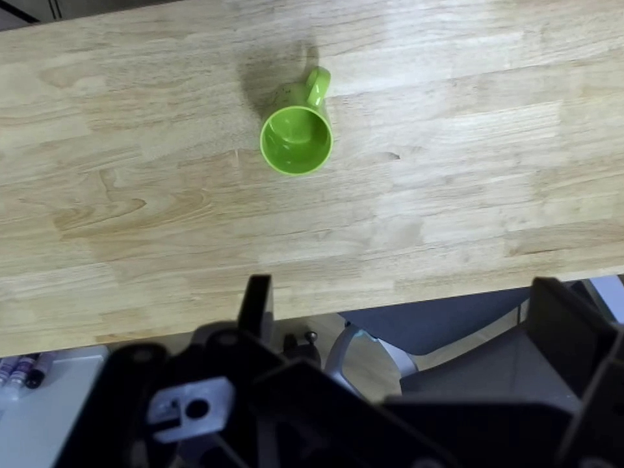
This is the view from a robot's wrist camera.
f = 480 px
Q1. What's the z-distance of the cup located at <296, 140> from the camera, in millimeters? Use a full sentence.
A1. The depth of the cup located at <296, 140> is 642 mm.

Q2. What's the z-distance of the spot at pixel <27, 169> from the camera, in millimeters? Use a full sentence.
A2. The depth of the spot at pixel <27, 169> is 664 mm.

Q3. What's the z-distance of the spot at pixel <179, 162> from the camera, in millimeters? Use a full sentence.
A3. The depth of the spot at pixel <179, 162> is 666 mm.

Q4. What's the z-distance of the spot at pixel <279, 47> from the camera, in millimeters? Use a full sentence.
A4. The depth of the spot at pixel <279, 47> is 586 mm.

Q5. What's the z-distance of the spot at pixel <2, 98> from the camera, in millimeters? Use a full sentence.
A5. The depth of the spot at pixel <2, 98> is 609 mm.

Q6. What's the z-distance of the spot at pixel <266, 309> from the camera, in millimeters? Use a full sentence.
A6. The depth of the spot at pixel <266, 309> is 137 mm.

